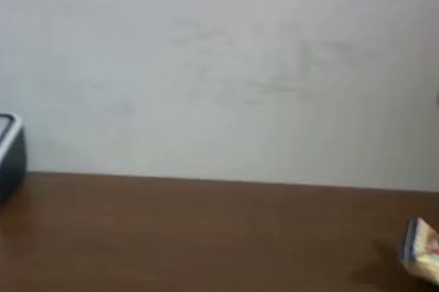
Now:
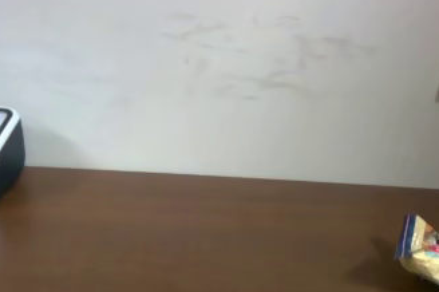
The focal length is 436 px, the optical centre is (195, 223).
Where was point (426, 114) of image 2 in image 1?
[426, 118]
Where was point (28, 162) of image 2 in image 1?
[31, 167]
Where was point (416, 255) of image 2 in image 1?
[420, 258]
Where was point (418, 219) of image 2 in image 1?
[421, 222]
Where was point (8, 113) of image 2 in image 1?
[11, 118]
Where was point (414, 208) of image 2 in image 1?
[416, 211]
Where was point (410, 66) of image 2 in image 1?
[410, 70]
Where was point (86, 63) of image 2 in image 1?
[88, 68]
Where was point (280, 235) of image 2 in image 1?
[282, 238]
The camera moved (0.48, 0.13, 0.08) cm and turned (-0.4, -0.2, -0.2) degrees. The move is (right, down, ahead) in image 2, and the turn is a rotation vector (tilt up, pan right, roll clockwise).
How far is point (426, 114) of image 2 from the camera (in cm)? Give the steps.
Match in image 1: (426, 118)
Lens distortion: small
With the camera's turn undone = (426, 118) rotated by (0.4, 0.2, 0.2) degrees = (429, 115)
Parallax in x = 429 - 426 = 3 px, too small to triangulate
Estimated depth ≈ 59.2 cm
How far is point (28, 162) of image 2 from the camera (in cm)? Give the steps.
Match in image 1: (31, 167)
Lens distortion: small
With the camera's turn undone = (31, 167) rotated by (0.4, 0.2, 0.2) degrees = (33, 163)
Parallax in x = 33 - 28 = 5 px, too small to triangulate
Estimated depth ≈ 62.7 cm
